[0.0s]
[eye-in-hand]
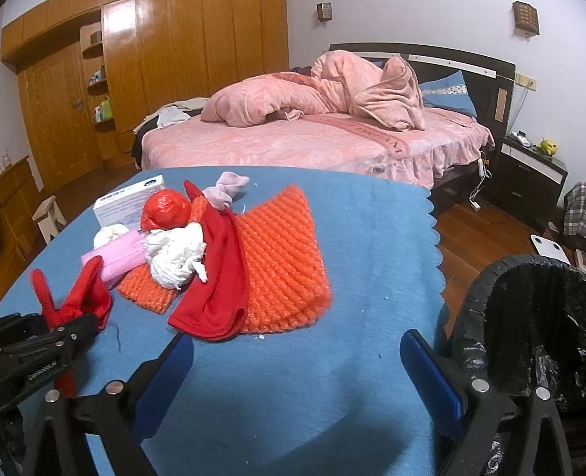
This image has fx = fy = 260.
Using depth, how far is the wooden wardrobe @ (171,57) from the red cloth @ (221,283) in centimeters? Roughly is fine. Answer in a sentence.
The 3D distance between the wooden wardrobe @ (171,57) and the red cloth @ (221,283) comes to 314 centimetres.
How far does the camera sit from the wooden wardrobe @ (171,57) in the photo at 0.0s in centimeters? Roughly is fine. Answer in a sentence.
The distance from the camera to the wooden wardrobe @ (171,57) in the photo at 0.0s is 213 centimetres.
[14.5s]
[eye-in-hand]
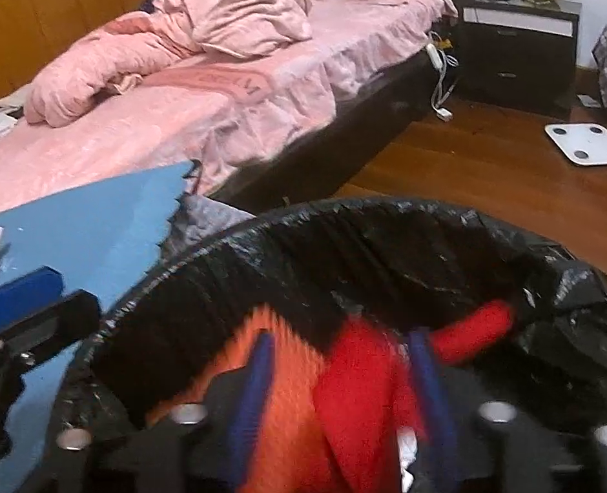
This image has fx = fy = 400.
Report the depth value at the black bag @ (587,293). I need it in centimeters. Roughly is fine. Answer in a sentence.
The distance between the lens and the black bag @ (587,293) is 18 centimetres.
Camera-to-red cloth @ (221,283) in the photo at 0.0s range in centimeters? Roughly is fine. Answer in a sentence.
The red cloth @ (221,283) in the photo at 0.0s has a depth from the camera of 19 centimetres.
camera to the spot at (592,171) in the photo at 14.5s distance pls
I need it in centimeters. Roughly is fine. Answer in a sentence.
The z-distance from the camera to the spot at (592,171) in the photo at 14.5s is 105 centimetres.
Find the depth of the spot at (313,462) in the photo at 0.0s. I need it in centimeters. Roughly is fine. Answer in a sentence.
The camera sees the spot at (313,462) in the photo at 0.0s at a depth of 10 centimetres.
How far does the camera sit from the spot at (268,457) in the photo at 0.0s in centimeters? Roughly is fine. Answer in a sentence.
The depth of the spot at (268,457) in the photo at 0.0s is 11 centimetres.
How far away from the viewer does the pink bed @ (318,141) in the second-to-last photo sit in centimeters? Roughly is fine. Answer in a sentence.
The camera is separated from the pink bed @ (318,141) in the second-to-last photo by 75 centimetres.
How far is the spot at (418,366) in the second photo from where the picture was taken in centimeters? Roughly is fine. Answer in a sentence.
The estimated depth of the spot at (418,366) in the second photo from the camera is 10 centimetres.
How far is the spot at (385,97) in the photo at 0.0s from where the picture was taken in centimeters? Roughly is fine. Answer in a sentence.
The spot at (385,97) in the photo at 0.0s lies at roughly 87 centimetres from the camera.
